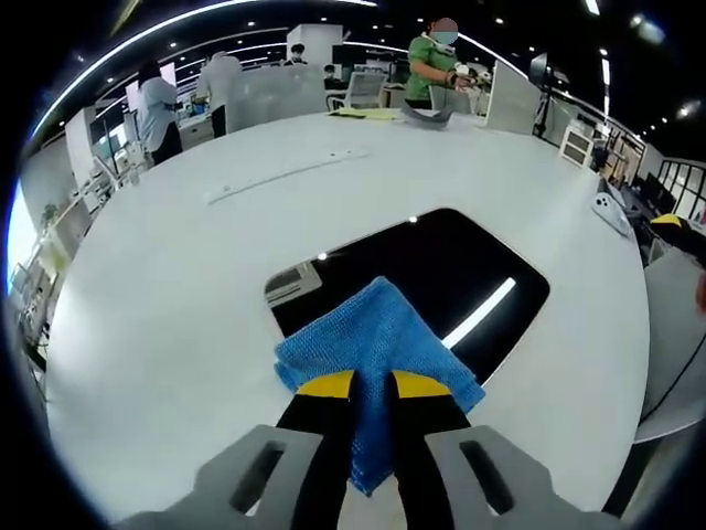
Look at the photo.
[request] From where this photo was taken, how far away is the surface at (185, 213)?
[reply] It's roughly 10.7 in from the lens.
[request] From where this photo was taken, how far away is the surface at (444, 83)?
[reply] It's roughly 42.7 in from the lens.
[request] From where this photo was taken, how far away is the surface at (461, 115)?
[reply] It's roughly 41.7 in from the lens.
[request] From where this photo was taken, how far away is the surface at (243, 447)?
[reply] It's roughly 1.9 in from the lens.
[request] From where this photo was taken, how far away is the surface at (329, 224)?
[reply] It's roughly 9.6 in from the lens.
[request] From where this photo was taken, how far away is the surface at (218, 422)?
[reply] It's roughly 4.1 in from the lens.
